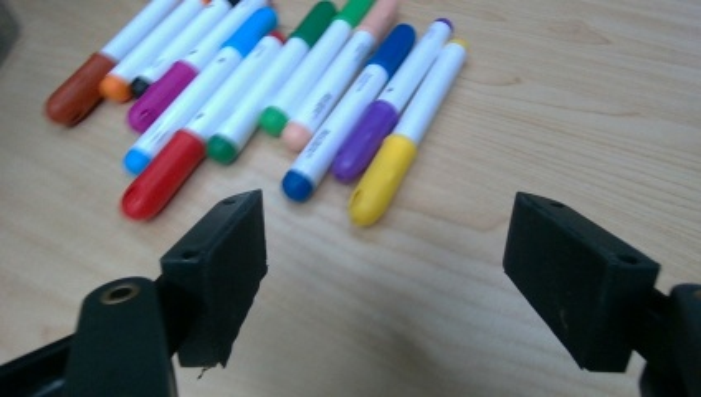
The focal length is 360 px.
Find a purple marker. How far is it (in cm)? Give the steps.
Pixel: (376, 124)
Edge pixels: (382, 92), (404, 107)
Span in the image = √((404 − 382)² + (107 − 92)²) = 27 px
Real span ≈ 1.4 cm
Depth = focal length × real span / span in the image = 360 × 1.4 / 27 = 18.7 cm
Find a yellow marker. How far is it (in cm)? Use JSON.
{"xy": [377, 186], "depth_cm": 15.5}
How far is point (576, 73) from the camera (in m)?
0.22
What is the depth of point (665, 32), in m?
0.24
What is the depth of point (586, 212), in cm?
16.7
